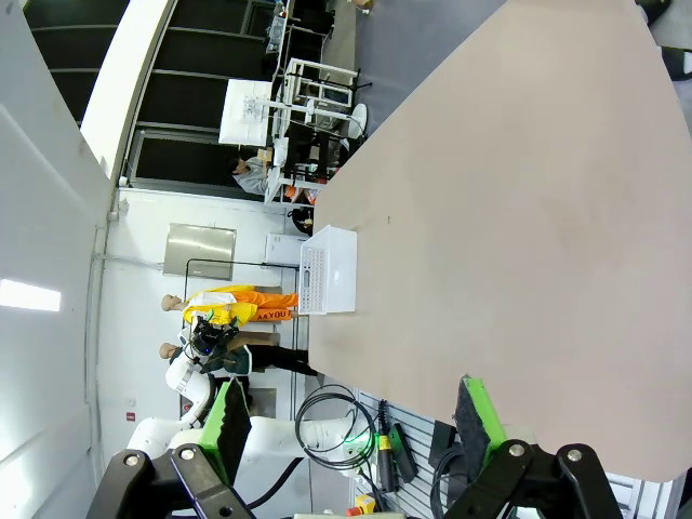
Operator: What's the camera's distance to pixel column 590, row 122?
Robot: about 13.1 in
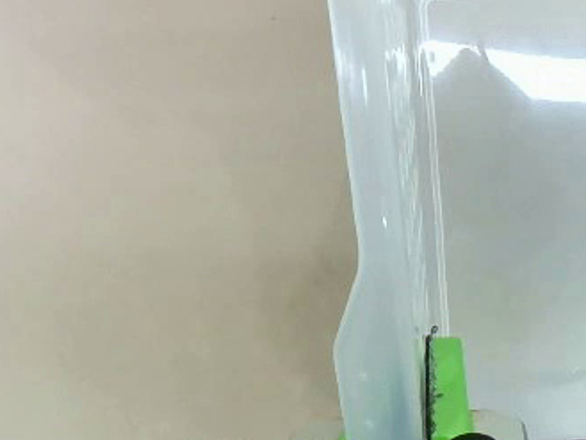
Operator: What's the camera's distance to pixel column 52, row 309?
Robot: about 9.3 in
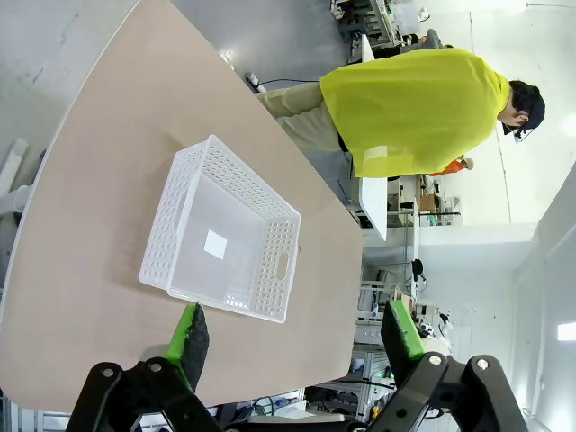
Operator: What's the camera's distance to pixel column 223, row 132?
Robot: about 21.6 in
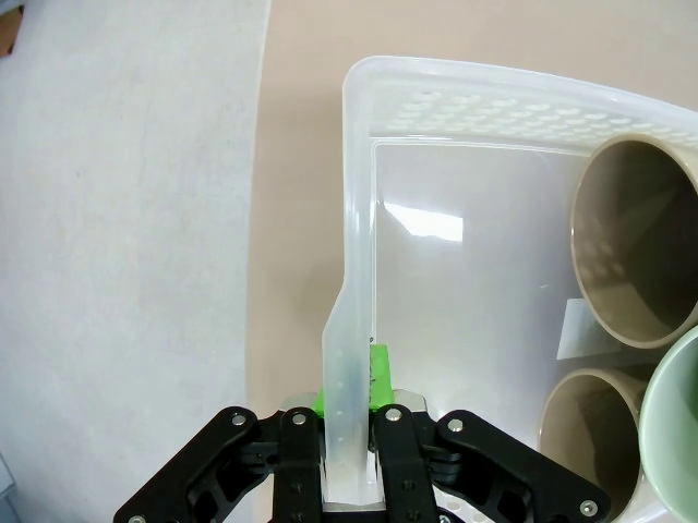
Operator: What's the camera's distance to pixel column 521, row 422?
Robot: about 9.0 in
